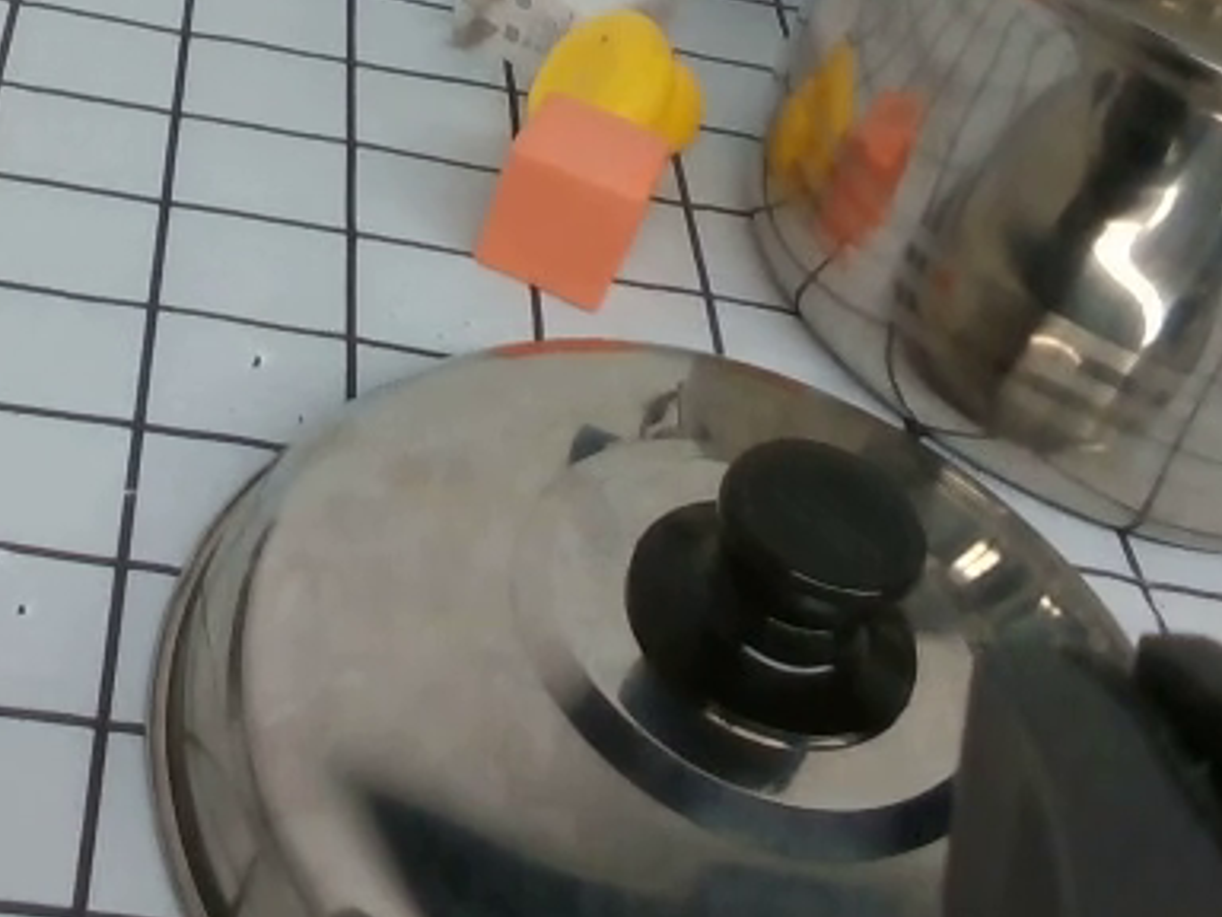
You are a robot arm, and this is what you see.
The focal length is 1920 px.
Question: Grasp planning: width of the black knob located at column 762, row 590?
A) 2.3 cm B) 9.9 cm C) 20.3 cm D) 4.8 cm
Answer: D

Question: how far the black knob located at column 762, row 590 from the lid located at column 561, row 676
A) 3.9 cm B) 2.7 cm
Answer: A

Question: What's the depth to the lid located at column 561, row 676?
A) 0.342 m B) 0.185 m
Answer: A

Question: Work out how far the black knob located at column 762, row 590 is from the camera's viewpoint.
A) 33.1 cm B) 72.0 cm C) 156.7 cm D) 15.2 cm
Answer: A

